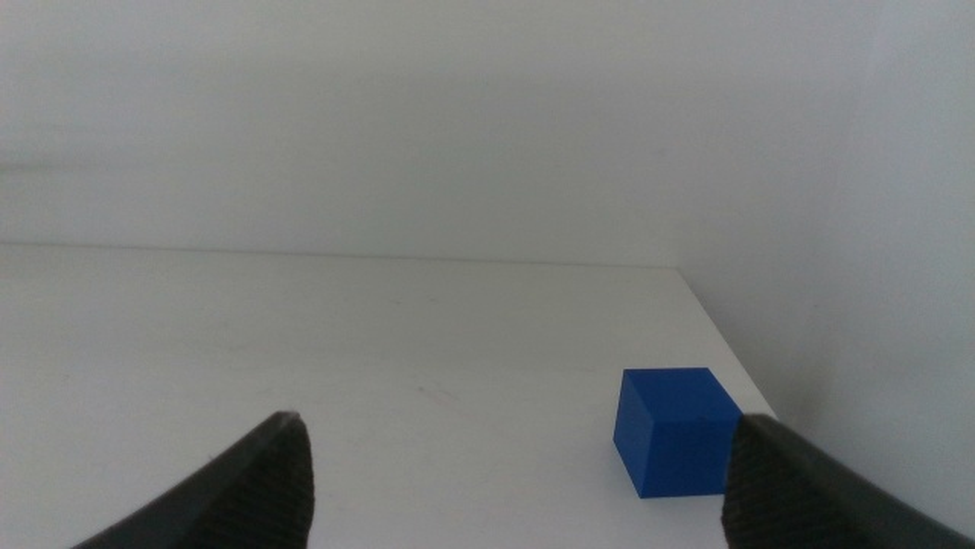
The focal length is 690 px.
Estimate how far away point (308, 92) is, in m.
0.604
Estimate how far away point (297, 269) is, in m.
0.634
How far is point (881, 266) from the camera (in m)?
0.570
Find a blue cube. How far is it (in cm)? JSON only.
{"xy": [680, 432], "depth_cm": 35.5}
